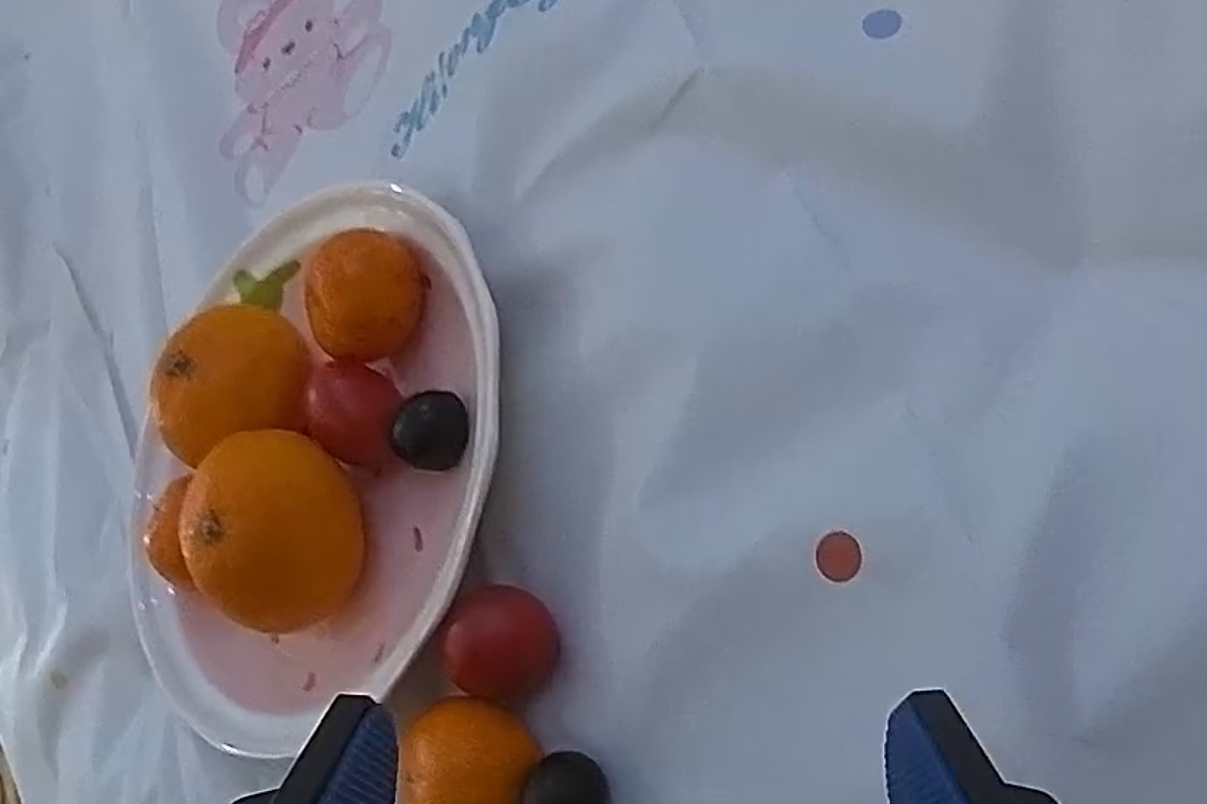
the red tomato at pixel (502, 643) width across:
31 millimetres
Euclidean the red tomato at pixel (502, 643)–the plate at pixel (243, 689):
124 millimetres
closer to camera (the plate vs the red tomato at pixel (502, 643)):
the red tomato
